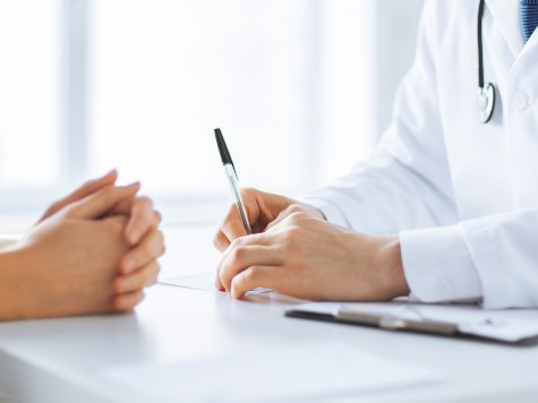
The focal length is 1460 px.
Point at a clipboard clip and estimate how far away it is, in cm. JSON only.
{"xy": [395, 322], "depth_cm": 116.9}
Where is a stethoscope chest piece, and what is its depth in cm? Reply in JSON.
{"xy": [486, 102], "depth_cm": 160.8}
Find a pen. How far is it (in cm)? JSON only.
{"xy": [231, 178], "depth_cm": 149.2}
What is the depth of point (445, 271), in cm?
128.3
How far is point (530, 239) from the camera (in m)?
1.284
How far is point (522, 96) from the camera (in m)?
1.527
